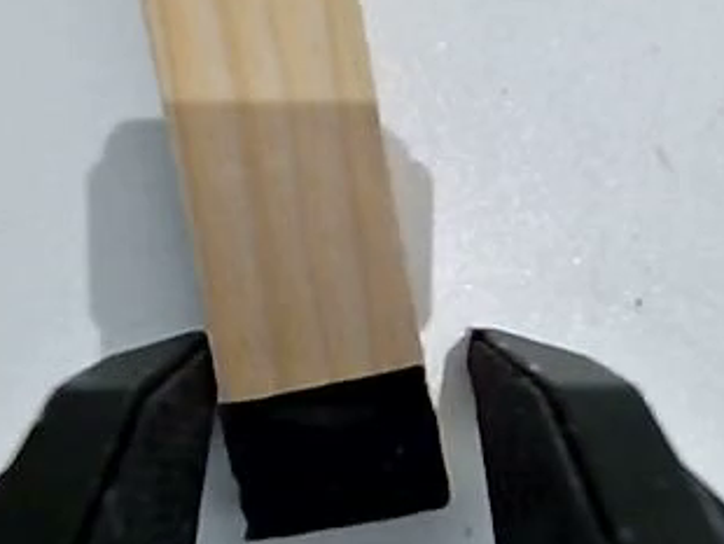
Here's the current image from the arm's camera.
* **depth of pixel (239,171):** 92 millimeters
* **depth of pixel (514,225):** 108 millimeters
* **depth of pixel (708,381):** 108 millimeters
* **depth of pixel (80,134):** 105 millimeters
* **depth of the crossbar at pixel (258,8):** 93 millimeters
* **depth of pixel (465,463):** 105 millimeters
